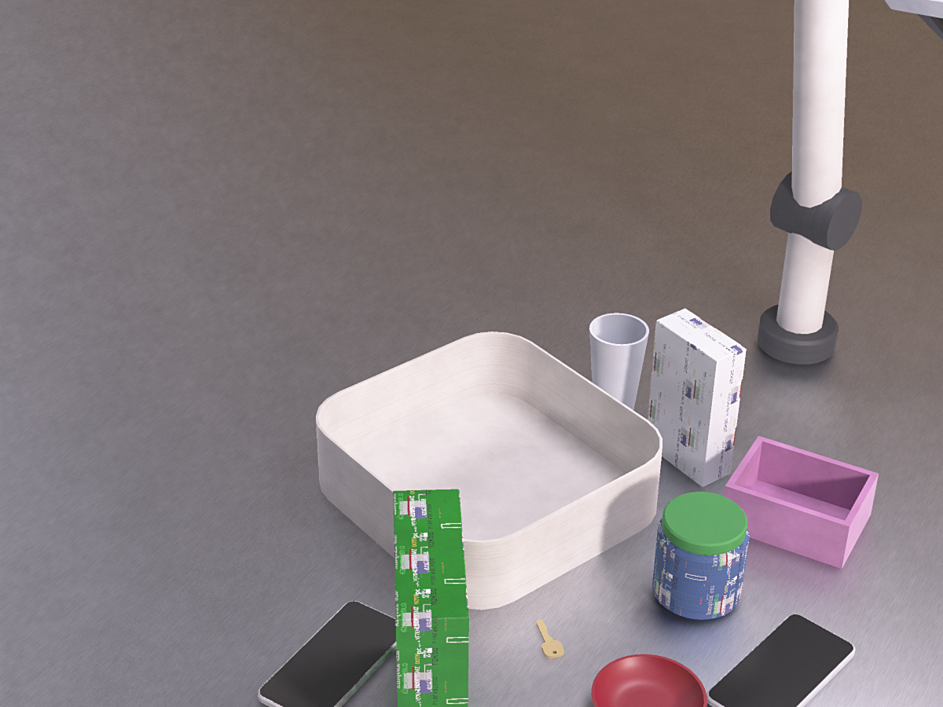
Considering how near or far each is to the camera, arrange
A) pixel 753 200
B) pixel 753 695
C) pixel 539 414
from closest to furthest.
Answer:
pixel 753 695 → pixel 539 414 → pixel 753 200

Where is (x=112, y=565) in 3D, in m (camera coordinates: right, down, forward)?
(-0.369, 0.218, 1.659)

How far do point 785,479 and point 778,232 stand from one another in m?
0.57

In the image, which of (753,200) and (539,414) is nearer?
(539,414)

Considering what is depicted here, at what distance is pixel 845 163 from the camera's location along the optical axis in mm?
2413

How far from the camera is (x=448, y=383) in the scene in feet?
6.14

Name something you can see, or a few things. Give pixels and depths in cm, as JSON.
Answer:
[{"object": "jar", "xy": [700, 555], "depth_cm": 155.2}, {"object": "cup", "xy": [618, 354], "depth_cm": 181.1}]

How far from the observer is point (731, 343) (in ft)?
5.59

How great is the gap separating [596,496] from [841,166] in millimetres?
514

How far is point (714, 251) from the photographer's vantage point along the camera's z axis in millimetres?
2194

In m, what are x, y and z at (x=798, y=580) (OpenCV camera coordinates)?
(0.334, 0.232, 1.648)

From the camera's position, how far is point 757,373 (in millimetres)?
1955

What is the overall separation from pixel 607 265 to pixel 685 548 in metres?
0.68

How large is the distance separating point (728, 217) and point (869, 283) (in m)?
0.24

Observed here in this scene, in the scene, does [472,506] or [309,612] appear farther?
[472,506]

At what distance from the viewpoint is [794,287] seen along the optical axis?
76.15 inches

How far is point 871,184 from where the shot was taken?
2.36m

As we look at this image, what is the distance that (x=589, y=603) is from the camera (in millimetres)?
1618
